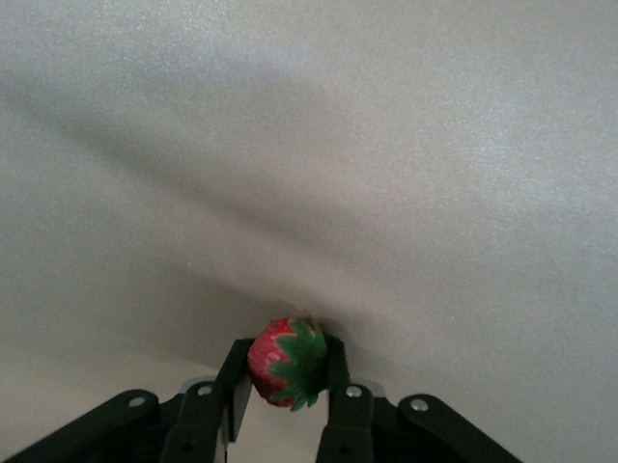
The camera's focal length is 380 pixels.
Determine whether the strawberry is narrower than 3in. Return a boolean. true
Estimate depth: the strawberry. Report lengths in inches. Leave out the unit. 5.3
